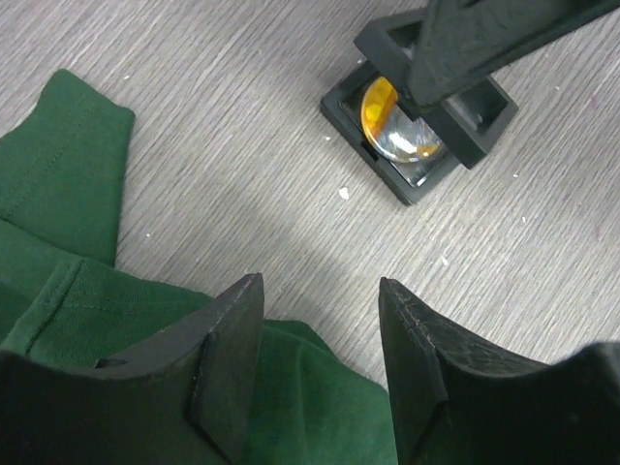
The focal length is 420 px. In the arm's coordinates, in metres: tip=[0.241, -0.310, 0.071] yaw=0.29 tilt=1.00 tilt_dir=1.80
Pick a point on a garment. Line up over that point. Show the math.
Garment: pixel (19, 222)
Where the gripper would land: (307, 285)
Offset right in the picture ≈ -0.129 m
Offset up in the picture ≈ 0.027 m
Picture right, in the arm's axes = (cos(yaw), sin(yaw)) = (cos(0.29), sin(0.29)) = (0.958, 0.286)
Picture up, in the arm's axes = (-sin(yaw), cos(yaw)) = (-0.286, 0.958)
Move = offset right · picture right + offset up · picture up = -0.129 · (0.958, 0.286) + 0.027 · (-0.286, 0.958) = (-0.131, -0.011) m
Target = tip + move = (0.241, -0.310) + (-0.131, -0.011) = (0.110, -0.321) m
Distance to move = √((-0.131)² + (-0.011)²) = 0.131 m
Lined up before moving (within 0.02 m)? 0.131 ≥ 0.02, so no
